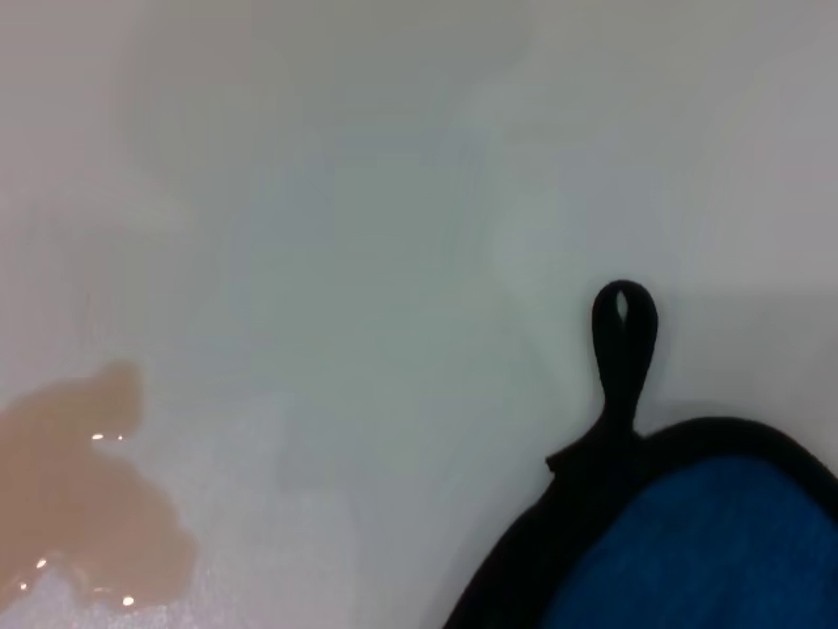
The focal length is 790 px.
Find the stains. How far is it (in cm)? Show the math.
Location: (79, 511)
Endpoints: (93, 375), (98, 601)
Size in the image = sqrt((98 - 93)**2 + (601 - 375)**2) = 226 px
Real size ~ 5.1 cm
Depth = focal length * real size / size in the image = 790 * 5.1 / 226 = 17.8 cm
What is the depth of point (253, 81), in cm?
20.9
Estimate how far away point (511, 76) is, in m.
0.213
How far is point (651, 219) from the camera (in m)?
0.206
